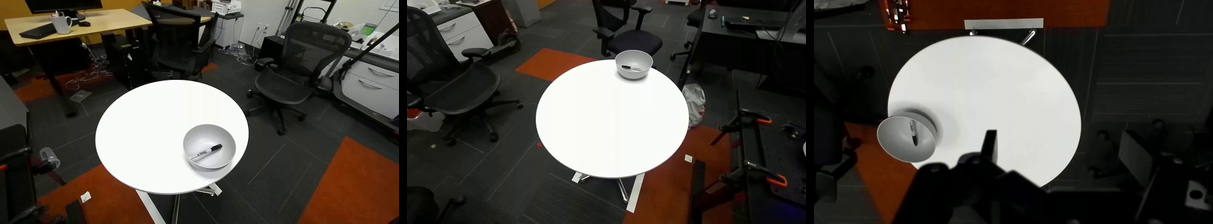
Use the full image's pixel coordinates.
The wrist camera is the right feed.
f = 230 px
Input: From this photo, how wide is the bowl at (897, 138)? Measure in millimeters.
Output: 186mm.
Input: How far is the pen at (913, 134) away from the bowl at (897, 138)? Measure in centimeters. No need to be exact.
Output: 6cm.
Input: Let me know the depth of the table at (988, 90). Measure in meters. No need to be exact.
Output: 0.65m.
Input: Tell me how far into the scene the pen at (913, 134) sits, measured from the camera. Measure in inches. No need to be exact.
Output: 29in.
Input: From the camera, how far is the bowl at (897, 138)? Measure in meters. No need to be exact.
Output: 0.74m.
